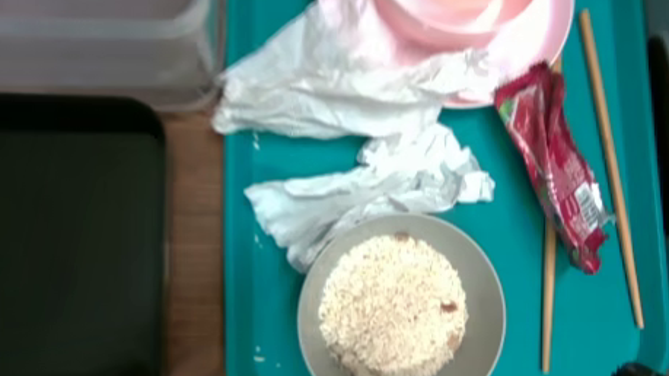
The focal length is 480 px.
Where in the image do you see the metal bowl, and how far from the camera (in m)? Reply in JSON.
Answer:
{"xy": [401, 318], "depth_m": 0.292}

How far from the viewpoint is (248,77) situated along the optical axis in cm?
30.1

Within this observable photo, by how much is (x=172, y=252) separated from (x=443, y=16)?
24.0 centimetres

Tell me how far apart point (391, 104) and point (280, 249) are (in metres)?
0.12

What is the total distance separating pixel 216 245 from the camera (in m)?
0.31

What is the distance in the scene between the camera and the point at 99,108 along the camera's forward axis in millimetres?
286

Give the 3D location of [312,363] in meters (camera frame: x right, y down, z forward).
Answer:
(-0.013, 0.103, 0.276)

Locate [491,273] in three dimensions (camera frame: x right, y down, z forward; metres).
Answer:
(0.099, 0.054, 0.287)

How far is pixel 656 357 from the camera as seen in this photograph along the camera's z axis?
0.31 metres

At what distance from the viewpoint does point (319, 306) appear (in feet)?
0.97

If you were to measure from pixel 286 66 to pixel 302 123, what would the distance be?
0.127 feet

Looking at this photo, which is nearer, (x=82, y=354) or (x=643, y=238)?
(x=82, y=354)

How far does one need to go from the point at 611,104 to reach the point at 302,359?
0.29 metres

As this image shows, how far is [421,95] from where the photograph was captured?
0.942 feet

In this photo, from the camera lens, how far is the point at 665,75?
326mm

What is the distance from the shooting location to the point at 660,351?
304 mm

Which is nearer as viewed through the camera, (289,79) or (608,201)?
(289,79)

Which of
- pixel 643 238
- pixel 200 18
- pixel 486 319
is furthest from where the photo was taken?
pixel 643 238
